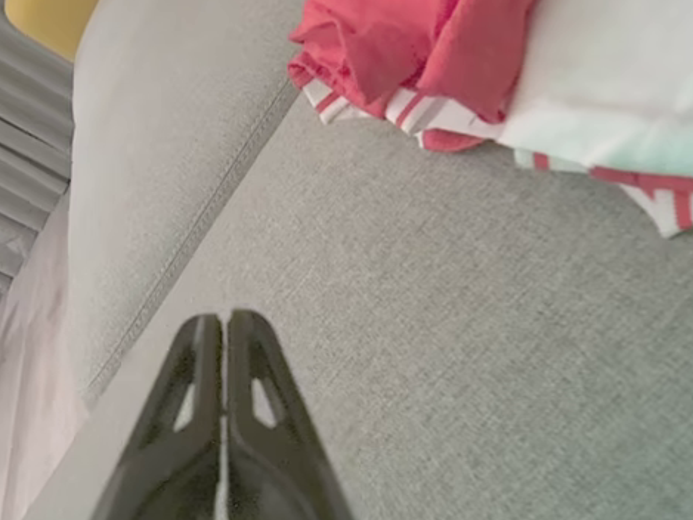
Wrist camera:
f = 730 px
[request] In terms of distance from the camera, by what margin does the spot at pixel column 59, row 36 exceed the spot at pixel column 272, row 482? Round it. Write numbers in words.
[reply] two hundred sixty-three centimetres
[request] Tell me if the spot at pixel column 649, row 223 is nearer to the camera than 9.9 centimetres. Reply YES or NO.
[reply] NO
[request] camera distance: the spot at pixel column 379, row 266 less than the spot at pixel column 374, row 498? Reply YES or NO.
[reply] NO
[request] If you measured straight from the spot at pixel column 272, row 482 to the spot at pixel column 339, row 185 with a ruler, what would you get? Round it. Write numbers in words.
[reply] twenty-four centimetres
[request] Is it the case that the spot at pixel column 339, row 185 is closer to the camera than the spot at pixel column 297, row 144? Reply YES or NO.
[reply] YES
